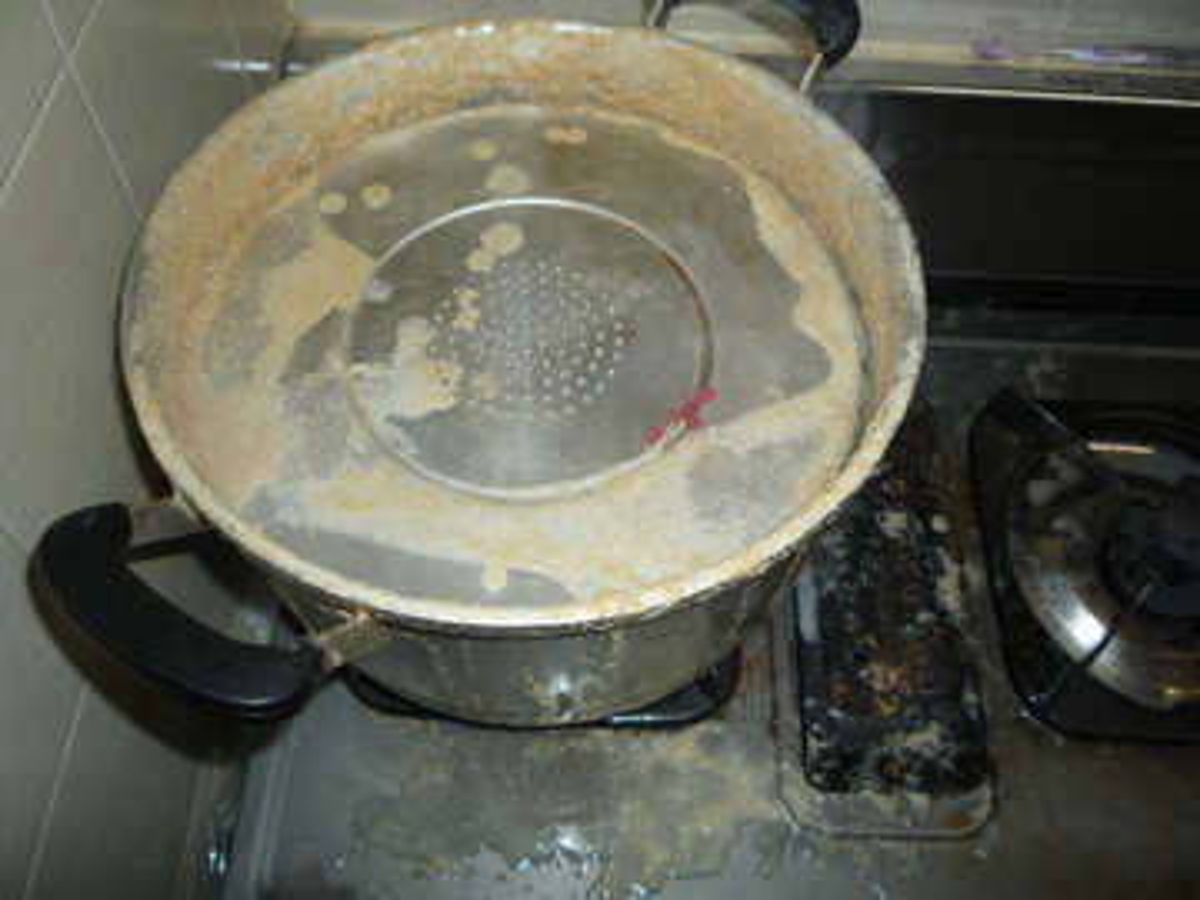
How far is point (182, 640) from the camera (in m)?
0.398
